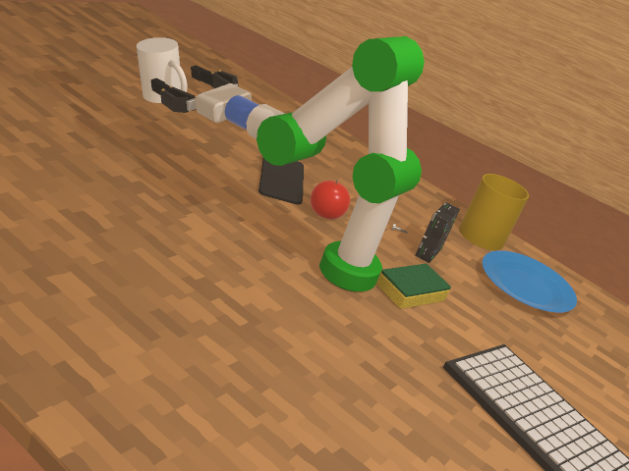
I want to know how far the phone at column 282, row 182 is from the box at column 437, row 232. A rough figure will do. Between the phone at column 282, row 182 and the box at column 437, row 232, the distance is 0.3 m.
At what distance from the camera does the plate at column 529, row 281 appear? A rough figure will do. The distance between the lens and the plate at column 529, row 281 is 1.3 m.
How far apart are the mug at column 493, row 212 and the spot at column 205, row 446 in real space, point to point? A rough figure will do. A straight line from the mug at column 493, row 212 to the spot at column 205, row 446 would be 0.7 m long.
If you measured from the camera, how much farther would the mug at column 493, row 212 be than the spot at column 226, row 335? A rough figure will do. The depth of the mug at column 493, row 212 minus the depth of the spot at column 226, row 335 comes out to 0.4 m.
Give me the range from the camera to the phone at column 282, row 182. A rough figure will do. Along the camera's viewing axis, the phone at column 282, row 182 is 1.3 m out.
For this image, determine the depth of the box at column 437, row 232. A rough figure will do. From the lens, the box at column 437, row 232 is about 1.2 m away.
